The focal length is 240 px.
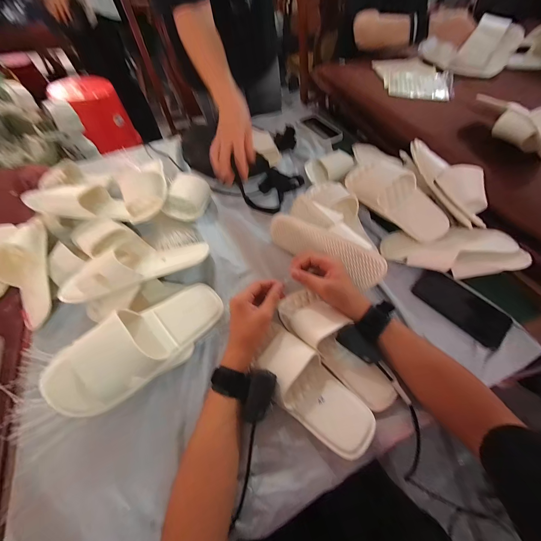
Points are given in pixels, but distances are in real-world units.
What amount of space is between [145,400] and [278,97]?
1.141 m

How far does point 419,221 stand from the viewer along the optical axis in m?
0.497

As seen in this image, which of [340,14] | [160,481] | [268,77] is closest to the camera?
[160,481]

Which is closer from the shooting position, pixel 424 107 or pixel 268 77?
pixel 424 107

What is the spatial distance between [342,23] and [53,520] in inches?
67.04

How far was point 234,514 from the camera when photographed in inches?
12.49

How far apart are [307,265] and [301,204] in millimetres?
171

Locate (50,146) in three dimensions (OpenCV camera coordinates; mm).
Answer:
(-833, -469, 900)

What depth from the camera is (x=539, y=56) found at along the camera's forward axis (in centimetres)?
77.8

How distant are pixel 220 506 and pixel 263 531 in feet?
0.280

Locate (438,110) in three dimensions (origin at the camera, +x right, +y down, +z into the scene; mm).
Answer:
(483, -460, 681)

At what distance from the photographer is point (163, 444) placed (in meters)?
0.366

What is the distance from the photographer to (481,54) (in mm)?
730

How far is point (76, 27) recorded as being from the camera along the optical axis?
3.911 ft

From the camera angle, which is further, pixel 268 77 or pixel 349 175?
pixel 268 77

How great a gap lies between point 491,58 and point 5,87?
1798mm

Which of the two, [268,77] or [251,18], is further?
[268,77]

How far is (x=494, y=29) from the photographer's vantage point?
73.4cm

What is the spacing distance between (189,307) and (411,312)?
1.375 ft

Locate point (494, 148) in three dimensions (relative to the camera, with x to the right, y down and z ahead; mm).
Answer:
(539, -294, 570)

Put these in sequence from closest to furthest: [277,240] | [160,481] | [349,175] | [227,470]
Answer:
[227,470] → [160,481] → [277,240] → [349,175]

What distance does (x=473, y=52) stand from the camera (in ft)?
2.427

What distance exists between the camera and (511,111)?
1.691 feet
